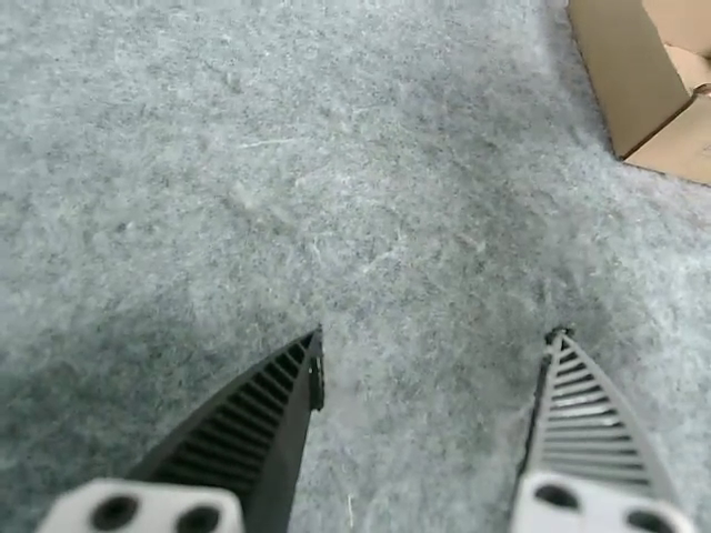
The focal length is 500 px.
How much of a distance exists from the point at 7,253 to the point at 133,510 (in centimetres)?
12.6

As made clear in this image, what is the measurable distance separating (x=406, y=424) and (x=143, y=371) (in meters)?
0.089

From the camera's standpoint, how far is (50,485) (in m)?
0.136

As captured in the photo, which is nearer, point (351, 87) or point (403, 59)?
point (351, 87)

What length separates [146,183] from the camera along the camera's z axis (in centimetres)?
18.9

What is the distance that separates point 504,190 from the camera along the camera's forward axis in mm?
251

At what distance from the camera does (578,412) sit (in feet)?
0.308

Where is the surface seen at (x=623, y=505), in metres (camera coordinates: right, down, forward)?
(0.037, 0.033, 0.070)

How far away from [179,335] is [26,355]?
0.142 ft

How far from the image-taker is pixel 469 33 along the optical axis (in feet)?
1.016

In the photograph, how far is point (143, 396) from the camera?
0.505ft

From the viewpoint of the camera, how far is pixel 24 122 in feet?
0.610

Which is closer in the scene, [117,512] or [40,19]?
[117,512]

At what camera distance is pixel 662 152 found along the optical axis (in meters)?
0.286

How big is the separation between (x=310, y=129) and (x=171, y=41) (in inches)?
2.93

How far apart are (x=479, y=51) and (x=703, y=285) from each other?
18.2 centimetres

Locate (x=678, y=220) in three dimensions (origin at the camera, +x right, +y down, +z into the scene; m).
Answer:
(0.182, -0.026, 0.284)

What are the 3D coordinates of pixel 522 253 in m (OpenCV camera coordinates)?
(0.077, -0.006, 0.233)

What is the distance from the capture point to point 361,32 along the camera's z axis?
27.6 cm

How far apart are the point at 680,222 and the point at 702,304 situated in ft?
0.173

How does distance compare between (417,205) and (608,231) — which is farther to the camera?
(608,231)

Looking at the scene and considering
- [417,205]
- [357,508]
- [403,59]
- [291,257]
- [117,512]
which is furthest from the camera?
[403,59]

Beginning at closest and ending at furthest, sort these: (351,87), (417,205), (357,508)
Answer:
(357,508), (417,205), (351,87)
